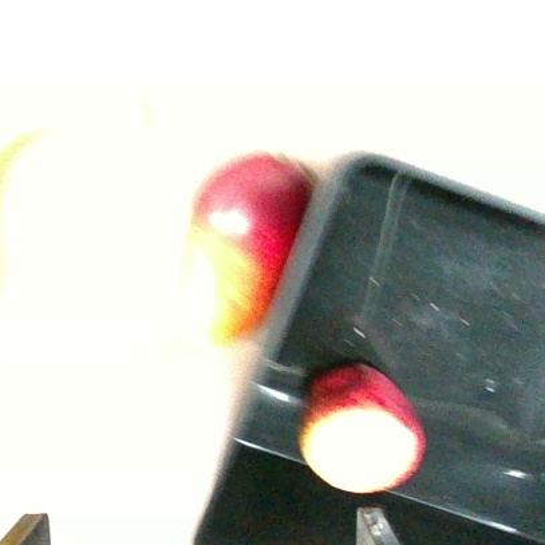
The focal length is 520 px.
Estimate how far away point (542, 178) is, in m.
0.28
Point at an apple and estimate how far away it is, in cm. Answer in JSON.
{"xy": [363, 429], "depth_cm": 29.2}
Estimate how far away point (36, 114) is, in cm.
29.5
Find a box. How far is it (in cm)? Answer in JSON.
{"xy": [504, 346], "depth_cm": 33.1}
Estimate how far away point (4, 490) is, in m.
0.44
